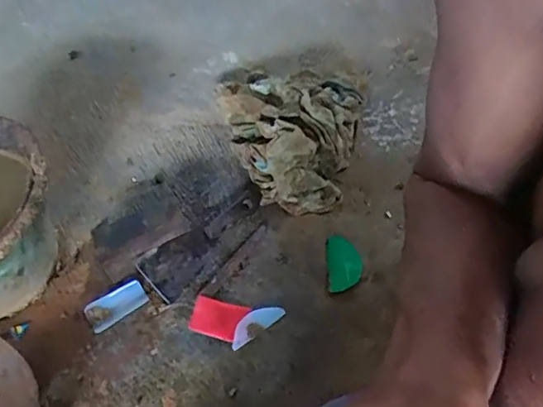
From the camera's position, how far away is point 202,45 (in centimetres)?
98.2

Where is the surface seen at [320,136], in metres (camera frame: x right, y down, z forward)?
(0.068, -0.093, 0.705)

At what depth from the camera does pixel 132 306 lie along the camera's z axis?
0.650 metres

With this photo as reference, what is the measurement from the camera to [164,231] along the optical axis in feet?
2.220

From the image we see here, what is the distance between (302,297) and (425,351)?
1.448 feet

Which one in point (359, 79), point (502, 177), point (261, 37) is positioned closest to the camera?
point (502, 177)

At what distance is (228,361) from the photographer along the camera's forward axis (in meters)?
0.595

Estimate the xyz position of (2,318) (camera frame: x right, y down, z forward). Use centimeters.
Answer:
(-34.4, 14.7, 64.8)

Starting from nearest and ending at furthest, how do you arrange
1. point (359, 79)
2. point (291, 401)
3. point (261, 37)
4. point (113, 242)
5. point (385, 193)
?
point (291, 401)
point (113, 242)
point (385, 193)
point (359, 79)
point (261, 37)

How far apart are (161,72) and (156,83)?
23mm

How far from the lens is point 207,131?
2.721ft

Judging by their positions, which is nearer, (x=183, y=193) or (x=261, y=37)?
(x=183, y=193)

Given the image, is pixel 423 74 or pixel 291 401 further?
pixel 423 74

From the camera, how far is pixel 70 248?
71.9 centimetres

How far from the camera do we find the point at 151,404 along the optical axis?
0.573 metres

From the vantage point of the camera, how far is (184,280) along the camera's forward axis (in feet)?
2.174

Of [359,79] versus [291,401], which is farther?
[359,79]

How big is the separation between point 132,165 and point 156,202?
0.109m

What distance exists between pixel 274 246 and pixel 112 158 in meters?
0.308

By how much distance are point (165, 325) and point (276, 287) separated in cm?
14.6

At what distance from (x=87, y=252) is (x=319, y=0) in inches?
33.39

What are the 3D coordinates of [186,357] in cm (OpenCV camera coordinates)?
(-10.0, 18.2, 60.0)

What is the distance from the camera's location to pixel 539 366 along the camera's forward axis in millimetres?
207
